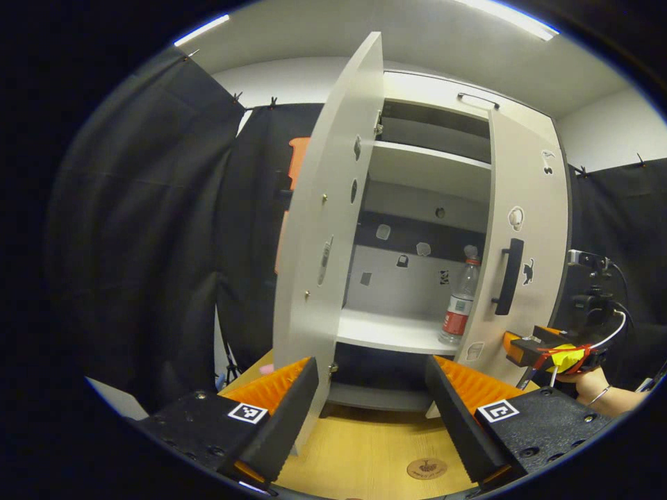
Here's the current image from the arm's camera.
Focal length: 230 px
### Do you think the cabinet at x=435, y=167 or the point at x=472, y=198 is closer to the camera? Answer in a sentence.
The cabinet at x=435, y=167 is nearer.

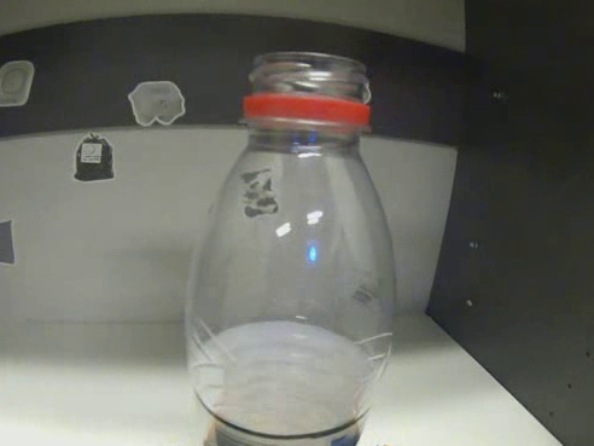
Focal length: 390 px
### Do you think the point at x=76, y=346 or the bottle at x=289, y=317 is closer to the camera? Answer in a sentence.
The bottle at x=289, y=317 is nearer.

